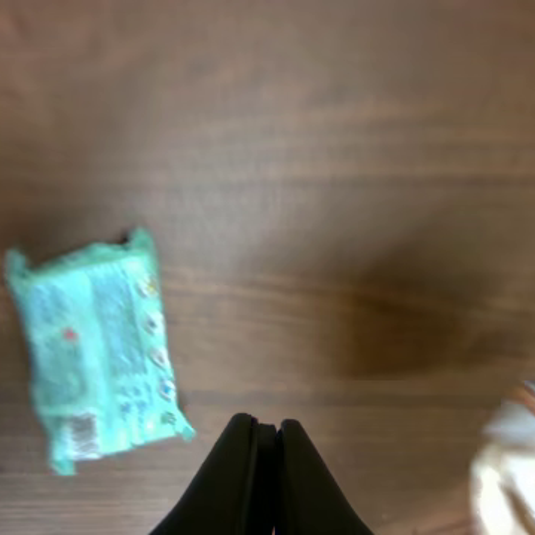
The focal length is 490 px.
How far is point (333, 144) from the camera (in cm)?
29.9
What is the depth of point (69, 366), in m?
0.244
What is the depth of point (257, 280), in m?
0.293
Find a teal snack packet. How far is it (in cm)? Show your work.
Pixel: (86, 296)
Endpoints: (33, 364), (166, 336)
Apparent size = √((166 - 33)² + (364 - 336)²) = 136 px
Real size ≈ 6.6 cm
Depth = focal length · real size / apparent size = 490 · 6.6 / 136 = 23.8 cm
